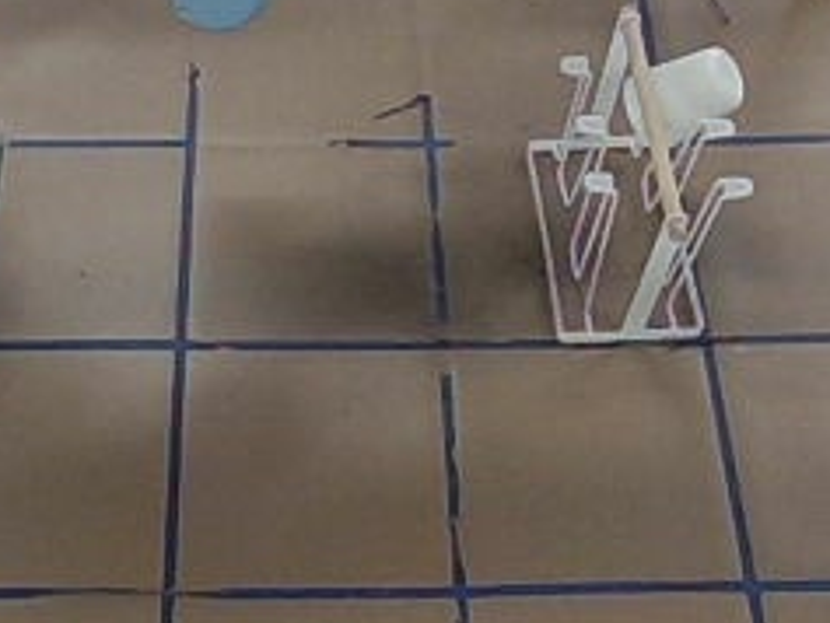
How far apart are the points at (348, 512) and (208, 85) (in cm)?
50.6
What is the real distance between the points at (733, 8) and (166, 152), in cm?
63.0
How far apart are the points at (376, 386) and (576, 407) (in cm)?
17.8
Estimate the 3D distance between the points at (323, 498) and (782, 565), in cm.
38.4
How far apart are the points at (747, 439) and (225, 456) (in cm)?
45.4
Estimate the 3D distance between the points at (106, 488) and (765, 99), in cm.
77.3
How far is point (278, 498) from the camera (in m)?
1.103
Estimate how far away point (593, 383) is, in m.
1.154
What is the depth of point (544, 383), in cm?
115.9
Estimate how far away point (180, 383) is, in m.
1.160
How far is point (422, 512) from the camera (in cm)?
109.5
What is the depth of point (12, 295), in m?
1.215
